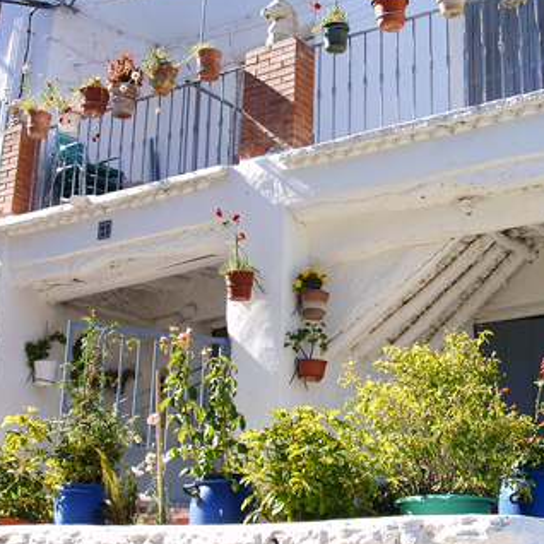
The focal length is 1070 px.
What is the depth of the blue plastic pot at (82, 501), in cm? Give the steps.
Opposite edges: (54, 506), (106, 506)
Actual size: about 33.0 cm
Size in the image = 106 - 54 = 52 px
Depth = focal length * actual size / size in the image = 1070 * 33.0 / 52 = 679.0 cm
